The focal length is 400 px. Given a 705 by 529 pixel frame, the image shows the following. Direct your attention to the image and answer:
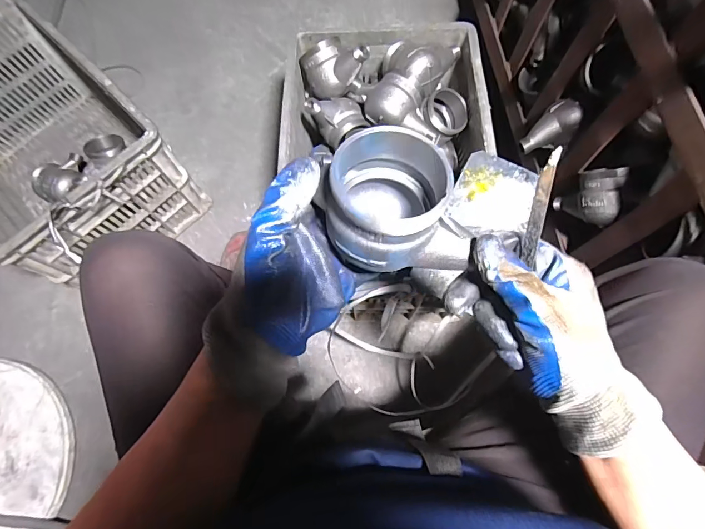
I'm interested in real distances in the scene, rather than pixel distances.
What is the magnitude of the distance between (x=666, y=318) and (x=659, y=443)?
0.15 metres

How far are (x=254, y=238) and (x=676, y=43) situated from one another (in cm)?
48.7

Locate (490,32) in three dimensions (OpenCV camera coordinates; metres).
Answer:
(0.288, -0.485, 0.838)

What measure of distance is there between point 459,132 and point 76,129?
0.86 meters

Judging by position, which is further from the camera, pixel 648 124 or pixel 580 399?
pixel 648 124

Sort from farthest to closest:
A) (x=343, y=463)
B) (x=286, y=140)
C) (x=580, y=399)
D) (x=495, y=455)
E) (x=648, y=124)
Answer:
(x=286, y=140)
(x=648, y=124)
(x=495, y=455)
(x=343, y=463)
(x=580, y=399)

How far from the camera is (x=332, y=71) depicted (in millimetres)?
652

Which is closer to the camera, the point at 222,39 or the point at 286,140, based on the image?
the point at 286,140

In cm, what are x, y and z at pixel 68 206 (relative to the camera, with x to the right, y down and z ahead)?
(-41.4, -8.4, 58.4)

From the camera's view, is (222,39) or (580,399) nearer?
(580,399)

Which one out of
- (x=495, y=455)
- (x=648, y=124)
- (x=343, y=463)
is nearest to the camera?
(x=343, y=463)

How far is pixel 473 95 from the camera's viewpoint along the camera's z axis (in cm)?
64.9

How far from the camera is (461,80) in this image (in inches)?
28.63

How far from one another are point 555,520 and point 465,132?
0.62 m

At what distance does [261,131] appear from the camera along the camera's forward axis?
3.044ft

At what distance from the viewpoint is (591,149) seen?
1.867 ft

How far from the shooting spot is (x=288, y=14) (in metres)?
1.03

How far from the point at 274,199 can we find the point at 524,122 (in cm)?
66.1

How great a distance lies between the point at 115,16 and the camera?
3.323 feet

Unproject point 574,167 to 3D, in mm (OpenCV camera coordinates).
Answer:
(340, -148, 614)

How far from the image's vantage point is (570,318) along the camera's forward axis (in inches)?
9.79

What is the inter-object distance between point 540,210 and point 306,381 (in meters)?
0.60

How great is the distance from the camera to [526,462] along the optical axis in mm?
366
